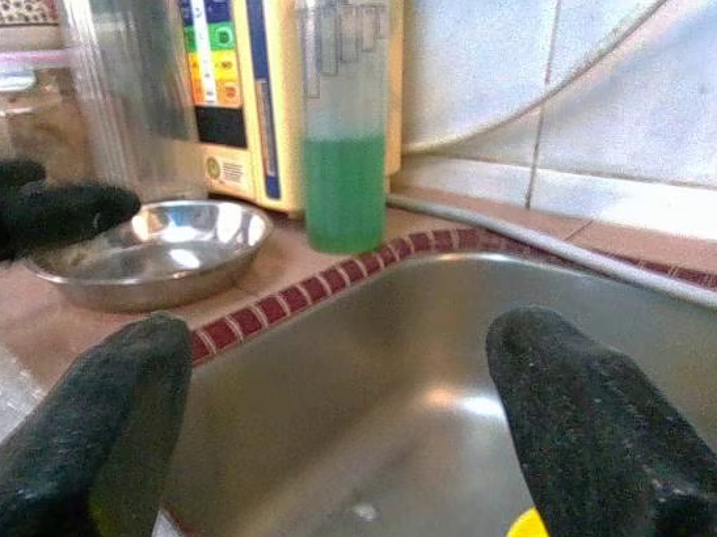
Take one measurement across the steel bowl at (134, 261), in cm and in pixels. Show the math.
Physical span ≈ 14.5 cm
Opposite edges: (51, 282), (271, 227)
Span in pixels = √((271 - 51)² + (282 - 227)²) = 227 px
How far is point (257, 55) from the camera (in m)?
0.376
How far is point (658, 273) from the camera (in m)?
0.338
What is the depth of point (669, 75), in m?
0.360
